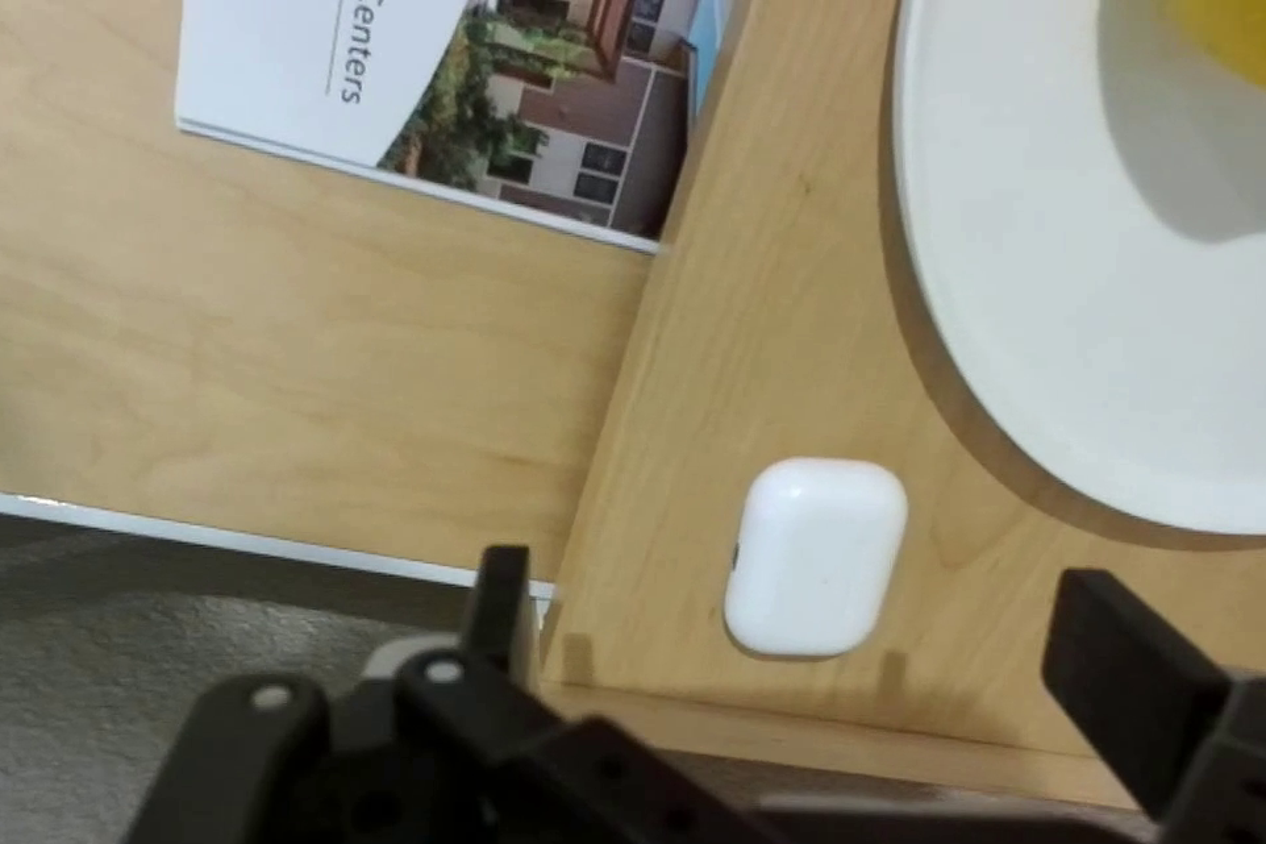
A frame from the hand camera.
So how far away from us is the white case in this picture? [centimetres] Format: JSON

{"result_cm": 25.6}

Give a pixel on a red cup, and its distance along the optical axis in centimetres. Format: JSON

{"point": null, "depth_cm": null}

